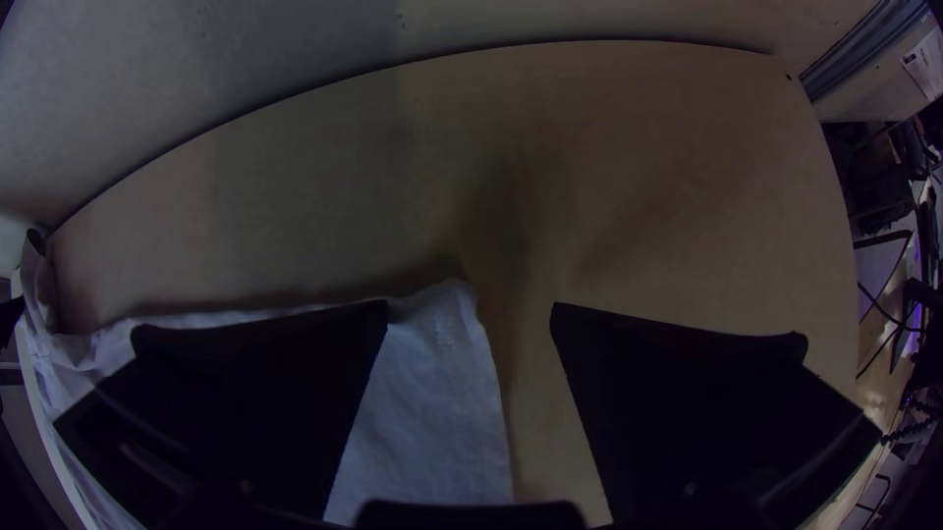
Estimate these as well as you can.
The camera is 13 cm above the tabletop.
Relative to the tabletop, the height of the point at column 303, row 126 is 0 cm.
